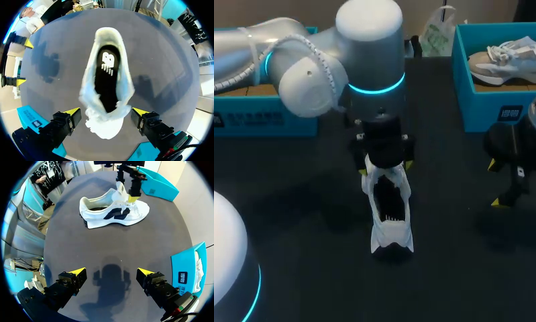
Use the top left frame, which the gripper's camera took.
**Question:** What's the camera's distance to the shoe located at (100, 130)? Reply in plain English.
**Answer:** Depth: 16.3 cm.

**Question:** Depth of the point at (151, 56) minus depth of the black insole located at (106, 67)? Reply in plain English.
**Answer:** 2.8 cm more distance.

**Question:** Tell me how far into the scene the point at (111, 36) sits, measured from the camera. Reply in plain English.
**Answer:** It's 10.7 cm away.

**Question:** Depth to the point at (161, 59), please. Reply in plain English.
**Answer:** 20.1 cm, roughly.

**Question:** Which is at less depth: the point at (67, 81) or the point at (74, 113)? Reply in plain English.
**Answer:** The point at (74, 113) is closer to the camera.

**Question:** Please report the distance between the lens and the point at (153, 48). Reply in plain English.
**Answer:** It's about 20.3 cm away.

**Question:** Report the depth value at the point at (75, 86). Reply in plain English.
**Answer:** That's 22.4 cm.

